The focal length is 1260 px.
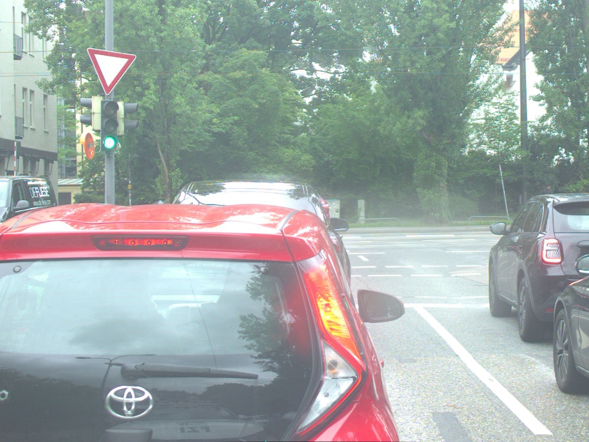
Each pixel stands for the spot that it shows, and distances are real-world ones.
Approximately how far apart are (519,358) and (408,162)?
4734 cm

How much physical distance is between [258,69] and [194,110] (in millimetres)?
9293

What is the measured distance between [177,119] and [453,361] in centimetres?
4233

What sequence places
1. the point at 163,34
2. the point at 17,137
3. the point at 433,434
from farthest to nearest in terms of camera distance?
1. the point at 17,137
2. the point at 163,34
3. the point at 433,434

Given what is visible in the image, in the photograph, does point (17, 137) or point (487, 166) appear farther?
point (17, 137)

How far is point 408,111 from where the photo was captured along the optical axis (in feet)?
200

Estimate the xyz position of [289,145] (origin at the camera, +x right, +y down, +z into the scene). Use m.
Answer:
(-0.24, -3.68, 61.65)

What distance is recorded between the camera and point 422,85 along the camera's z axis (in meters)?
51.2

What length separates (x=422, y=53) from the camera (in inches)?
1950

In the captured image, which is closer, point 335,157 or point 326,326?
point 326,326

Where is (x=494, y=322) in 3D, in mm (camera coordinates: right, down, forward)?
(2429, 1220, 15322)

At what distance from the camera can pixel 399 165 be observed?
58917 mm

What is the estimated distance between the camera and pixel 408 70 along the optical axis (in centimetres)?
4995

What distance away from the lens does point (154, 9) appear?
49259 mm

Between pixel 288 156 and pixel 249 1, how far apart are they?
40.5ft

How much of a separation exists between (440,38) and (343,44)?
1914 cm

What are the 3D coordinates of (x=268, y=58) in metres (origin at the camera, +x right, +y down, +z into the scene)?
(-1.37, -8.32, 65.24)

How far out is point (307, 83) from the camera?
73.5 metres

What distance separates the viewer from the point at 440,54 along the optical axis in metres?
52.7

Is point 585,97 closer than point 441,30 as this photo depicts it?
No

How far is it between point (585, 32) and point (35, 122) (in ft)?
106

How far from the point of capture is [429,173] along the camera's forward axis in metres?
52.9

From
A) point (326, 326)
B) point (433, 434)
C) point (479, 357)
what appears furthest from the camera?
point (479, 357)
